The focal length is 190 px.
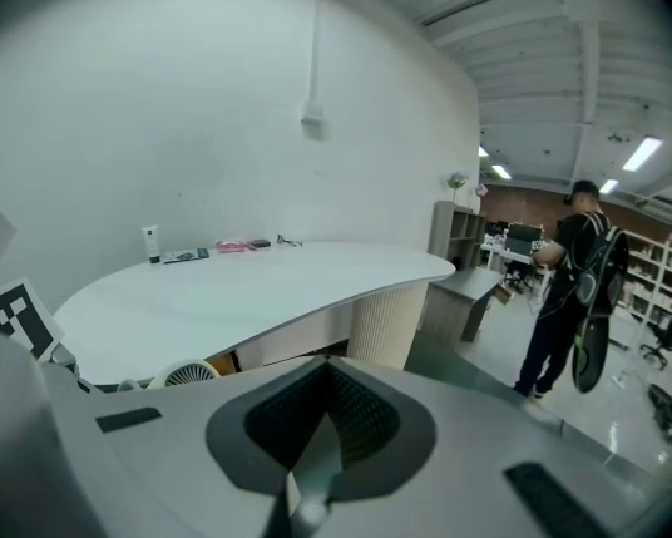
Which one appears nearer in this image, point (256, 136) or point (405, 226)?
point (256, 136)

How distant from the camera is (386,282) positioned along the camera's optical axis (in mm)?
450

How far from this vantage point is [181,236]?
574mm

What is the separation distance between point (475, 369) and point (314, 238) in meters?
1.294

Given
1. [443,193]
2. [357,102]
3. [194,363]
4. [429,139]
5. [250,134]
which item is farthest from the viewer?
[443,193]

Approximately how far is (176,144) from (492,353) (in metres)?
2.561

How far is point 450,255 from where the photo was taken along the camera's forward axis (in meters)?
1.552

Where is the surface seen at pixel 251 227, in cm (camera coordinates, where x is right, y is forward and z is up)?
(-33.9, 71.0, 16.7)

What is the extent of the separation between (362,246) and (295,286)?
1.697 feet

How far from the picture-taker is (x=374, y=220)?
1030 millimetres

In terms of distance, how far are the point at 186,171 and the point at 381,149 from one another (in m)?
0.935

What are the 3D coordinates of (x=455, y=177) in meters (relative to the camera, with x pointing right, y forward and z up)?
(0.866, 1.169, 0.653)

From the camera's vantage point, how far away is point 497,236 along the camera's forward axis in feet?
10.149

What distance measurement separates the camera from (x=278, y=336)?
92.8 centimetres

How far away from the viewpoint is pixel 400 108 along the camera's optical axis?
0.911 m

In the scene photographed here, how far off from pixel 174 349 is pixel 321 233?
76.1cm

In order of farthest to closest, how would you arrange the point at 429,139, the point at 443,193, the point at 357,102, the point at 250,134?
1. the point at 443,193
2. the point at 429,139
3. the point at 357,102
4. the point at 250,134

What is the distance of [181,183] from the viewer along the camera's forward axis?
1.715 ft

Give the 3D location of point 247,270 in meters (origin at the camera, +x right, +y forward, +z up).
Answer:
(-0.232, 0.469, -0.004)

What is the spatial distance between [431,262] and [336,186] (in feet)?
1.781

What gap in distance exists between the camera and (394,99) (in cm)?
87.1

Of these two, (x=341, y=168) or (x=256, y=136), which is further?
(x=341, y=168)

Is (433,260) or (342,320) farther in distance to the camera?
(342,320)
